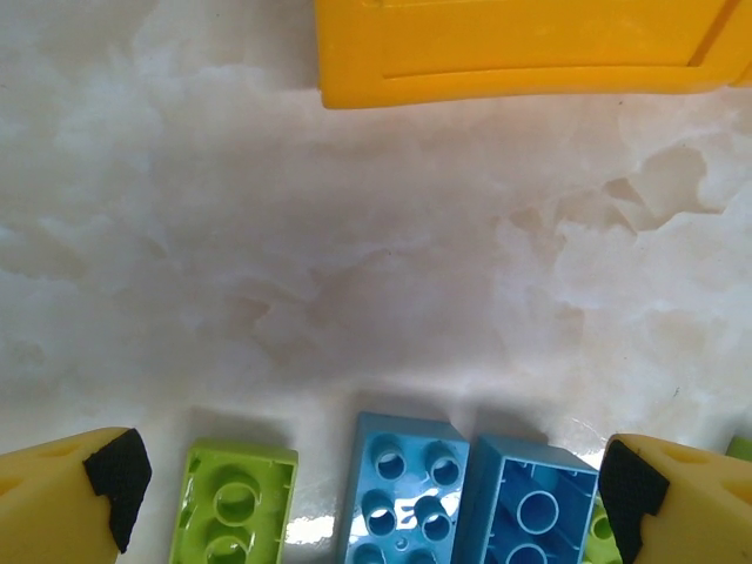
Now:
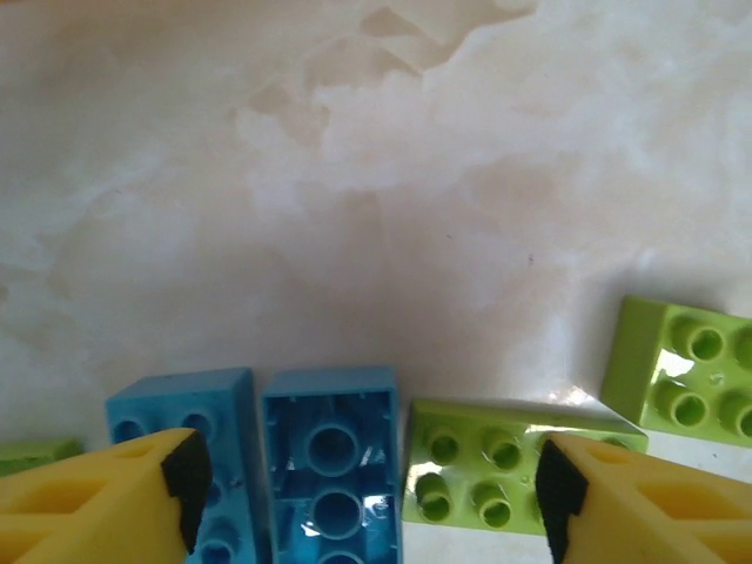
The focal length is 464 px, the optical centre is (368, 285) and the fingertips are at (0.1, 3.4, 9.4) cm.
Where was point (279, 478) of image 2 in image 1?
[494, 527]
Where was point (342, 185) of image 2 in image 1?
[561, 297]
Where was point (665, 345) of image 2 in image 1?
out of view
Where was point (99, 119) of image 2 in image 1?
[392, 193]
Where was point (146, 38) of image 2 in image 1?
[448, 144]
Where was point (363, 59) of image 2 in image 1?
[600, 210]
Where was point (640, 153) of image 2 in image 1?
out of view
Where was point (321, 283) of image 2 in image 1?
[525, 369]
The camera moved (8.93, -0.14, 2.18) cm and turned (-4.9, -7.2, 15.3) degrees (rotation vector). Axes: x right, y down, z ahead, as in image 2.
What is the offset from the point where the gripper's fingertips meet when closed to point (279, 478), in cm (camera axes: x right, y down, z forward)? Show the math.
Same point in image 1: (494, 527)
Lens distortion: small
With the camera's turn undone = (494, 527) rotated by (4.9, 7.2, -15.3) degrees = (609, 440)
Shift in x = 609 - 279 = 330 px
Pixels from centre = 609 - 368 = 241 px
Depth = (focal length * move right - pixels from centre * move ahead) / shift = (464 * 8.93 - 241 * 2.18) / 330 = (4143.52 - 525.38) / 330 = 3618.14 / 330 = 11.0 cm
Right of the camera = (x - centre x) * depth / focal length = (279 - 368) * 11.0 / 464 = -2.1 cm
Down from the camera = (y - centre y) * depth / focal length = (478 - 285) * 11.0 / 464 = 4.6 cm
Offset = (right, down, depth) - fingertips = (-2.1, 4.6, 11.0) - (0.1, 3.4, 9.4) = (-2.2, 1.2, 1.6) cm
Between the fingers? maybe
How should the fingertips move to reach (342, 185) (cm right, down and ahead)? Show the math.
Same point in image 1: (561, 297)
Lens distortion: small
With the camera's turn undone = (561, 297) rotated by (4.9, 7.2, -15.3) degrees = (625, 194)
Shift in x = 625 - 342 = 283 px
Pixels from centre = 625 - 368 = 257 px
Depth = (focal length * move right - pixels from centre * move ahead) / shift = (464 * 8.93 - 257 * 2.18) / 283 = (4143.52 - 560.26) / 283 = 3583.26 / 283 = 12.7 cm
Right of the camera = (x - centre x) * depth / focal length = (342 - 368) * 12.7 / 464 = -0.7 cm
Down from the camera = (y - centre y) * depth / focal length = (185 - 285) * 12.7 / 464 = -2.7 cm
Offset = (right, down, depth) - fingertips = (-0.7, -2.7, 12.7) - (0.1, 3.4, 9.4) = (-0.8, -6.1, 3.3) cm
Between the fingers? no
